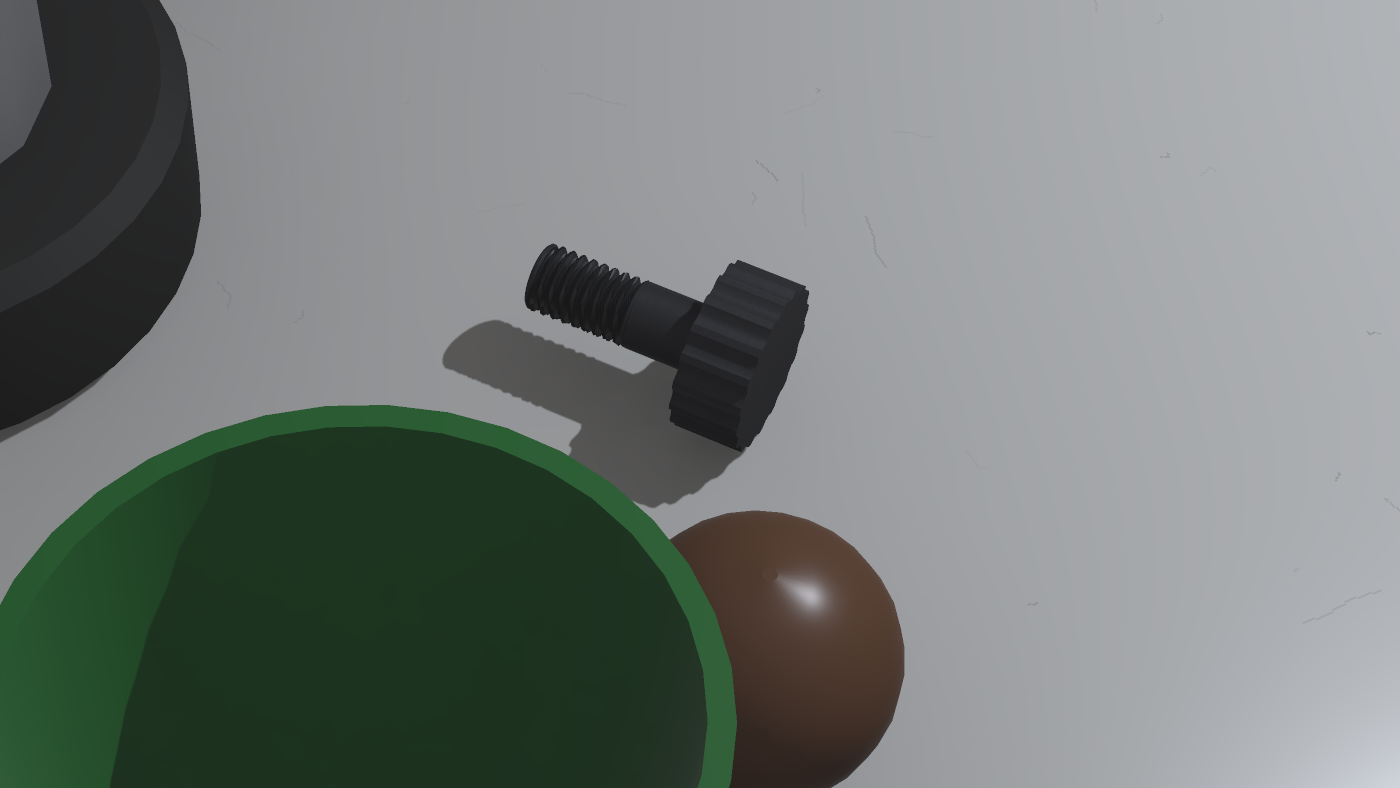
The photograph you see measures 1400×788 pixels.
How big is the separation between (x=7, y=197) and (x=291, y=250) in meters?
0.058

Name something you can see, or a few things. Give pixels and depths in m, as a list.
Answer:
- ball (798,645): 0.359 m

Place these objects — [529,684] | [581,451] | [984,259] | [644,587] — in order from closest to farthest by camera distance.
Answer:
1. [644,587]
2. [529,684]
3. [581,451]
4. [984,259]

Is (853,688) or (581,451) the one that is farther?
(581,451)

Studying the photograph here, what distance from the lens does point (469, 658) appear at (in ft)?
1.027

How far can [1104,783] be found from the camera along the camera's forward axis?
395 mm

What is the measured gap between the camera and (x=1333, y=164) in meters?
0.481

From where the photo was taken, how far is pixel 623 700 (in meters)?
0.296

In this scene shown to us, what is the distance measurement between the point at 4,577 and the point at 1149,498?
183mm

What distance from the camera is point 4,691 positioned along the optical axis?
0.869ft

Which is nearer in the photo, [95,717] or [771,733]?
[95,717]

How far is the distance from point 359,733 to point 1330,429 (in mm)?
192

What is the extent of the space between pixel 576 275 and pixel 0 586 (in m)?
0.103

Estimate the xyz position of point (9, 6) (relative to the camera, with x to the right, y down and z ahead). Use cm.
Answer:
(-10.4, -5.9, 39.6)

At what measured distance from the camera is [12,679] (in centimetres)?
26.7

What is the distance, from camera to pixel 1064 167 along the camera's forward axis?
0.476 metres

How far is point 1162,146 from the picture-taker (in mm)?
481

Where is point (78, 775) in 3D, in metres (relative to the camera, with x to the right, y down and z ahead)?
(-0.069, 0.042, 0.289)
